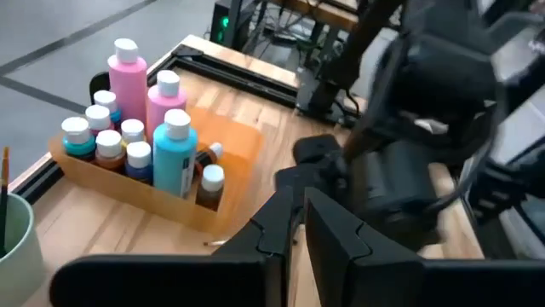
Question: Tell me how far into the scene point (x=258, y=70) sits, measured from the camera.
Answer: 755 millimetres

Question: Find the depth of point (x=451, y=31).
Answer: 201 millimetres

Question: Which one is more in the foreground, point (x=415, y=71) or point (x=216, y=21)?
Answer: point (x=415, y=71)

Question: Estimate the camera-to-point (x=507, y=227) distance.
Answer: 2031 millimetres

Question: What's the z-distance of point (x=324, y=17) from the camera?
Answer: 1466 millimetres

